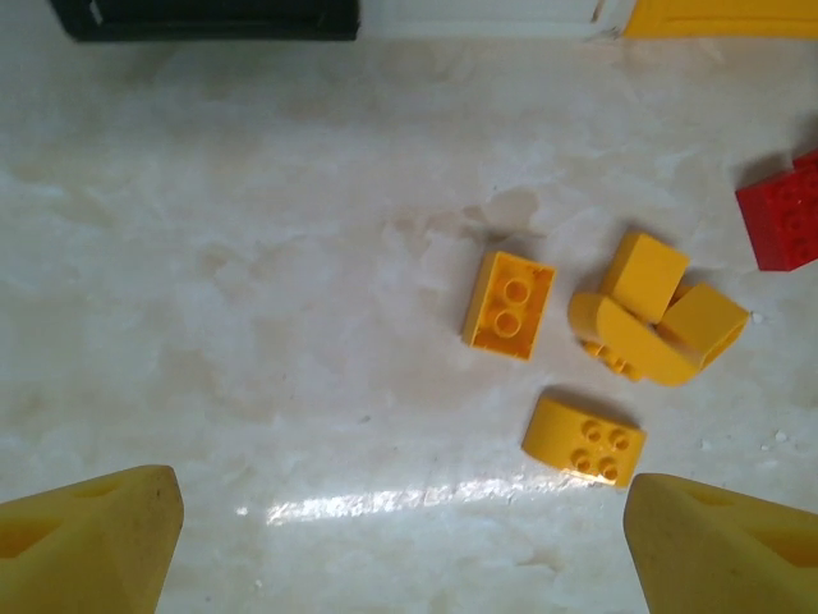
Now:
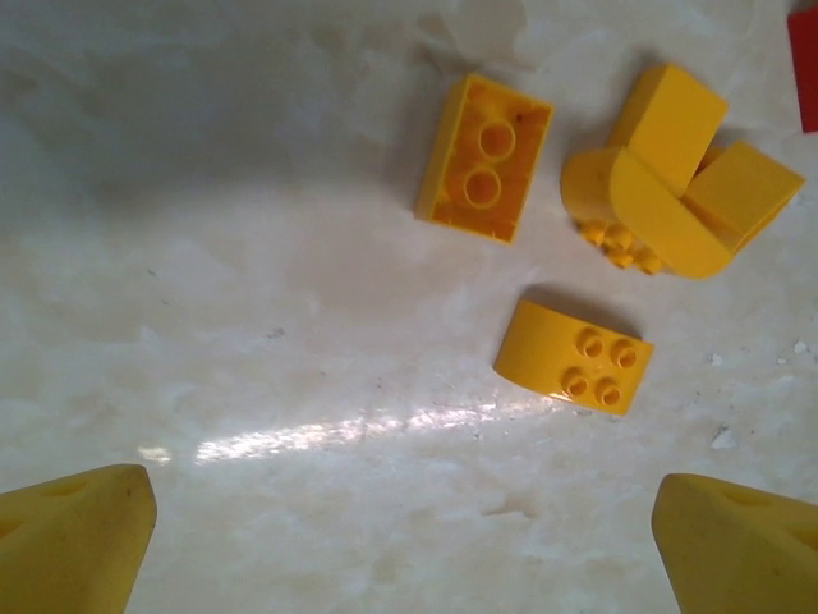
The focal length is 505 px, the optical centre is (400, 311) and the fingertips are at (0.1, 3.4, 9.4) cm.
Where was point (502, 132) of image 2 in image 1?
[521, 286]
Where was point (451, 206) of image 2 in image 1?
[486, 336]
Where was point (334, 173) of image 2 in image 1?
[406, 310]
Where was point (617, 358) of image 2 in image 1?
[614, 443]
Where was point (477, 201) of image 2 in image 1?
[504, 332]
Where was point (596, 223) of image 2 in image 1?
[593, 343]
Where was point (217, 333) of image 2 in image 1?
[324, 418]
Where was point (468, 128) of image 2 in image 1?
[497, 284]
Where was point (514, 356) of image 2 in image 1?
[536, 439]
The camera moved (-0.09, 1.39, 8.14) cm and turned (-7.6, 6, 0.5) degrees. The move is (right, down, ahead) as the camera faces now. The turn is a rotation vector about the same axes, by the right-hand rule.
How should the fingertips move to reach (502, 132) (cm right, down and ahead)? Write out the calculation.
Same point in image 1: (521, 286)
Lens distortion: small
Without the rotation = (521, 286) rotated by (7.6, -6, -0.5) degrees = (467, 218)
Disparity in y = 218 - 132 = 86 px
Pixels from centre = 218 - 311 = -93 px
Depth = (focal length * move down - pixels from centre * move ahead) / disparity = (505 * 1.39 - (-93) * 8.14) / 86 = (701.95 - (-757.02)) / 86 = 1458.97 / 86 = 17.0 cm
Right of the camera = (x - centre x) * depth / focal length = (502 - 400) * 17.0 / 505 = 3.4 cm
Down from the camera = (y - centre y) * depth / focal length = (132 - 311) * 17.0 / 505 = -6.0 cm
Offset = (right, down, depth) - fingertips = (3.4, -6.0, 17.0) - (0.1, 3.4, 9.4) = (3.3, -9.4, 7.6) cm
Between the fingers? no
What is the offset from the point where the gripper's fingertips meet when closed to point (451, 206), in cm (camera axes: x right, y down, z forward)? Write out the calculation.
Same point in image 1: (486, 336)
Lens distortion: small
Without the rotation = (486, 336) rotated by (7.6, -6, -0.5) degrees = (432, 268)
Disparity in y = 268 - 206 = 62 px
Pixels from centre = 268 - 311 = -43 px
Depth = (focal length * move down - pixels from centre * move ahead) / disparity = (505 * 1.39 - (-43) * 8.14) / 62 = (701.95 - (-350.02)) / 62 = 1051.97 / 62 = 17.0 cm
Right of the camera = (x - centre x) * depth / focal length = (451 - 400) * 17.0 / 505 = 1.7 cm
Down from the camera = (y - centre y) * depth / focal length = (206 - 311) * 17.0 / 505 = -3.5 cm
Offset = (right, down, depth) - fingertips = (1.7, -3.5, 17.0) - (0.1, 3.4, 9.4) = (1.6, -6.9, 7.6) cm
Between the fingers? no
